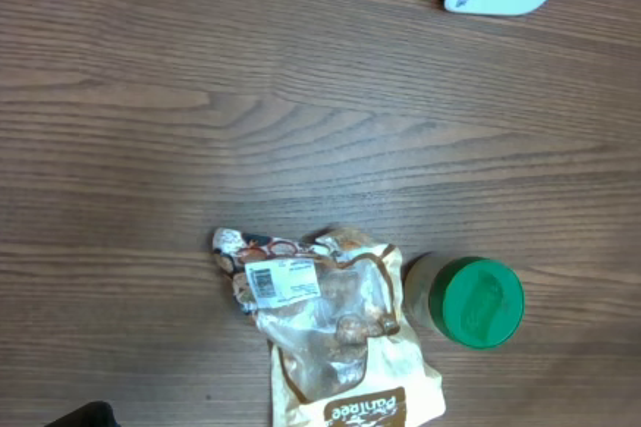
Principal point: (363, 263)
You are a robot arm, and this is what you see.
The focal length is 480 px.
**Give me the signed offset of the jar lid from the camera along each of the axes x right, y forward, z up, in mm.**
(81, 341, -20)

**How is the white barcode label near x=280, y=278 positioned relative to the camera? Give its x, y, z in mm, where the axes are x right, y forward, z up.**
(-59, 346, -10)

